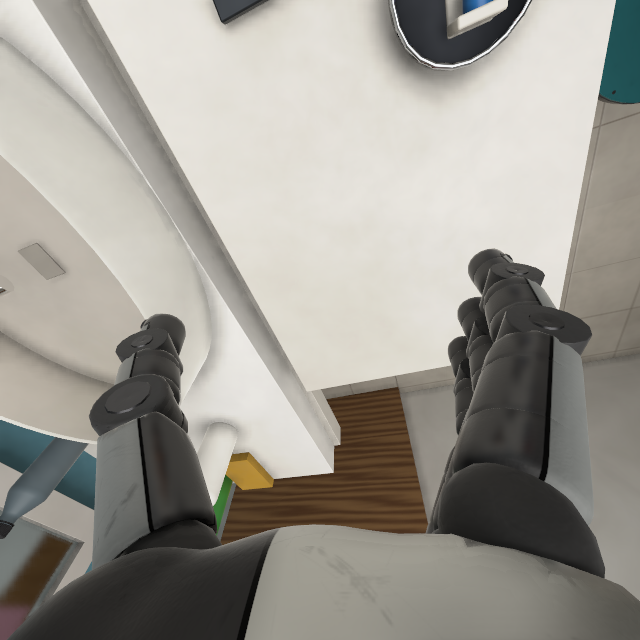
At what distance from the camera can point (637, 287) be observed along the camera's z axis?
131.3 centimetres

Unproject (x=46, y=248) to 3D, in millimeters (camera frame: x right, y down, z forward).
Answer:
(-397, -104, 401)

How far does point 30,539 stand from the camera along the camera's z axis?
35.66 inches

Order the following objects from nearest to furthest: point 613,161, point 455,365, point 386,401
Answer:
point 455,365 < point 613,161 < point 386,401

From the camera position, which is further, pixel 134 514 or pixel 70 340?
pixel 70 340

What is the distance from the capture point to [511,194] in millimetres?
335

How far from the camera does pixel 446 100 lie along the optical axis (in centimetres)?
28.6

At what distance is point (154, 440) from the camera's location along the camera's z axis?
0.236 ft

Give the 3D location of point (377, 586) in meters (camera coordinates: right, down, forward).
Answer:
(0.006, 0.026, 0.027)

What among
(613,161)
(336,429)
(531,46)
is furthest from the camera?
(613,161)

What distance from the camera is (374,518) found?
128.9cm

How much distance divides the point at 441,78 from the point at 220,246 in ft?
1.24

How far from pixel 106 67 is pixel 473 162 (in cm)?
44.8

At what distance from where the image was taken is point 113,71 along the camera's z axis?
13.32 inches

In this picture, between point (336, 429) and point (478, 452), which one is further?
point (336, 429)

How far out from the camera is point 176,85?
29.2 centimetres

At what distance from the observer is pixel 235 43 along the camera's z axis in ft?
0.89

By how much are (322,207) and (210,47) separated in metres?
0.19

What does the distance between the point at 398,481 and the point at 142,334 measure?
156.5cm

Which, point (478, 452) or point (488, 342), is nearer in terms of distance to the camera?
point (478, 452)

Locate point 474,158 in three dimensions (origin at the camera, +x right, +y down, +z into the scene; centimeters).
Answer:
(17.6, -18.4, 31.5)

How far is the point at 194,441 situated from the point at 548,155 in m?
0.87

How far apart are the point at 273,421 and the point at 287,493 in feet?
3.69
